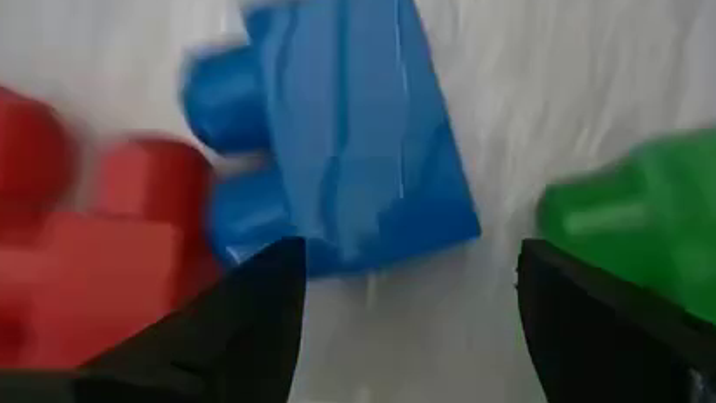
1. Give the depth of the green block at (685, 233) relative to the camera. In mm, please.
About 113 mm.
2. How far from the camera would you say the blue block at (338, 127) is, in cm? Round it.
About 12 cm.
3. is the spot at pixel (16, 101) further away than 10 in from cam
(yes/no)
no
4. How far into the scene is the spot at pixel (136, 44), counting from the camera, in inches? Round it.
It's 6 in away.
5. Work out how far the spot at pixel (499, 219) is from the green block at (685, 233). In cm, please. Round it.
I get 5 cm.
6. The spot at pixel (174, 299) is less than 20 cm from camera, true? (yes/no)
yes
